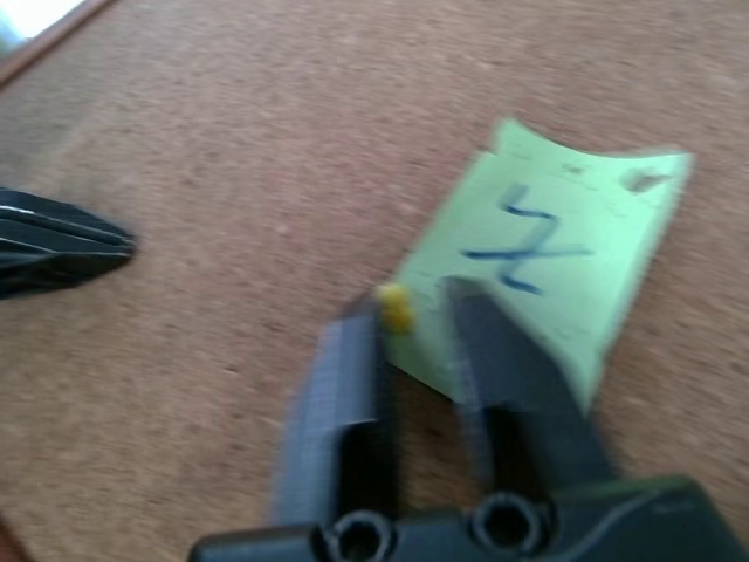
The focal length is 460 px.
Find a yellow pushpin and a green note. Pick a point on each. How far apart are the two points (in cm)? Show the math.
Yellow pushpin: at (396, 308), depth ≈ 10.8 cm
Green note: at (550, 258), depth ≈ 11.3 cm
Offset across the image ≈ 4.0 cm
Depth offset = 11.3 − 10.8 = 0.5 cm
Straight-line distance = √(offset across the image² + depth offset²) = √(4.0² + 0.5²) = 4.0 cm
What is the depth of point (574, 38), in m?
0.153
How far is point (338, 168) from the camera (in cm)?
14.3
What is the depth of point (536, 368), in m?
0.073
